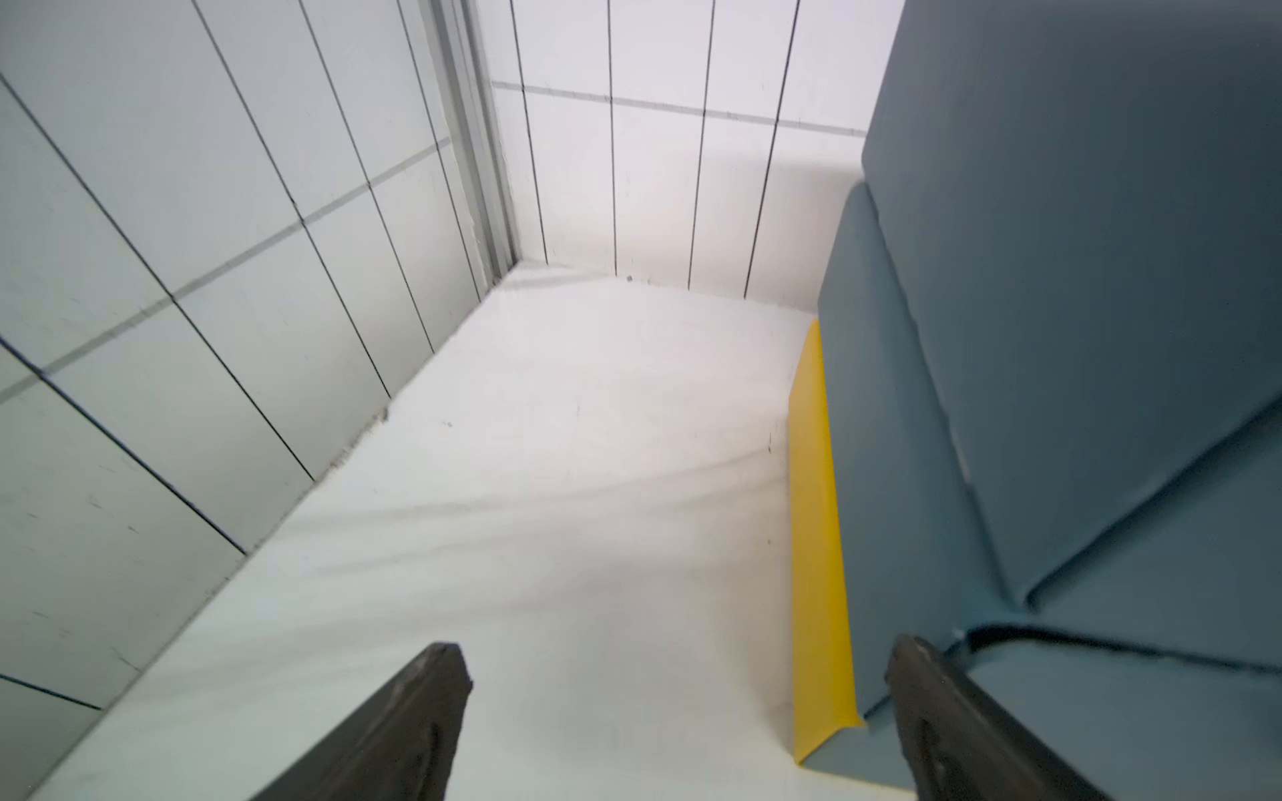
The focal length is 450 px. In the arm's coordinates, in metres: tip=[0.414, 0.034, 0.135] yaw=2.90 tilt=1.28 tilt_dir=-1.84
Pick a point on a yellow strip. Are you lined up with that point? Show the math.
Yellow strip: at (825, 713)
Where the gripper would land if lowered straight down: (637, 772)
Offset right in the image: about 0.062 m
Offset up in the image: about 0.008 m
Image right, in the arm's axes = (cos(yaw), sin(yaw)) = (cos(2.90), sin(2.90)) = (-0.971, 0.239)
Image up, in the arm's axes = (-sin(yaw), cos(yaw)) = (-0.239, -0.971)
Move = offset right * image right + offset up * image up = 0.062 * (-0.971, 0.239) + 0.008 * (-0.239, -0.971) = (-0.062, 0.007) m
Goal = tip + move = (0.414, 0.034) + (-0.062, 0.007) = (0.352, 0.041) m
Distance to move = sqrt((-0.062)^2 + 0.007^2) = 0.062 m
Lined up (within 0.02 m)? 0.062 >= 0.02, so no
